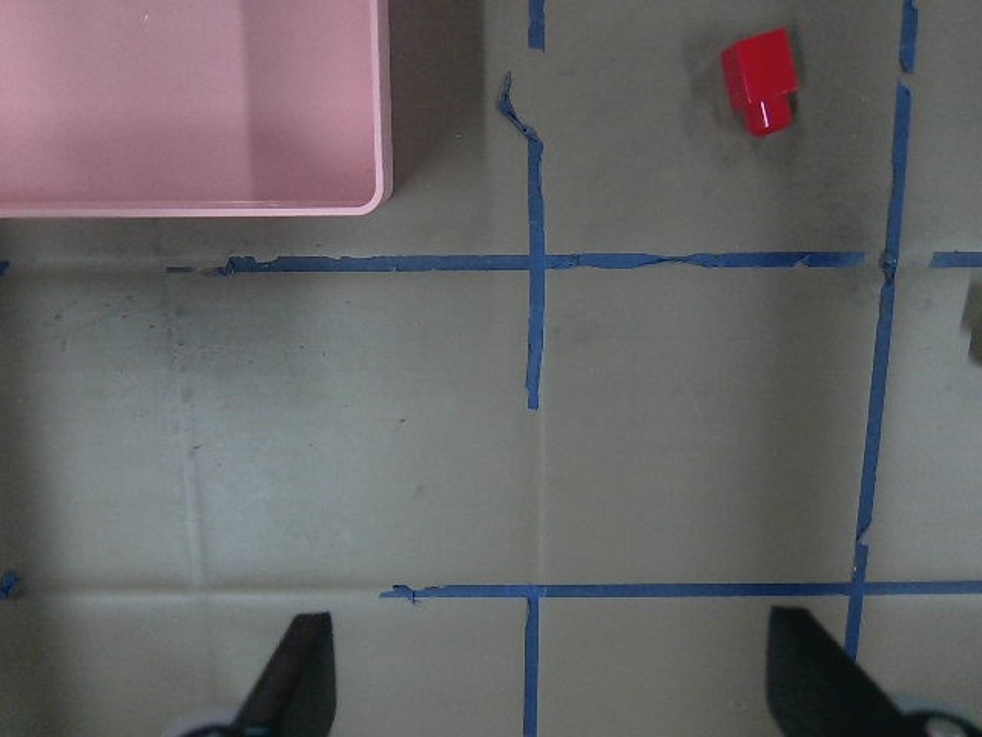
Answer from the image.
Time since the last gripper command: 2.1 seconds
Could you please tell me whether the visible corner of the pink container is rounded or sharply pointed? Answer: The visible corner of the pink container is rounded.
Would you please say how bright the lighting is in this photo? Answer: Fairly dim, with soft shadows
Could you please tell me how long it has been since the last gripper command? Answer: It has been 2.1 seconds since the last gripper command.
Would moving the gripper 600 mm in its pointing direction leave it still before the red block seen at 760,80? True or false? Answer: False
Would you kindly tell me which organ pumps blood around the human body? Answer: The heart pumps blood around the human body.
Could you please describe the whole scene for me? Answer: The camera looks down on a grayish-brown surface marked with lines of blue tape that form a rough grid. Part of a pink container is at the upper left, and a small red block-like object is at the upper right. Two dark, blurry gripper fingers show at the bottom edge.
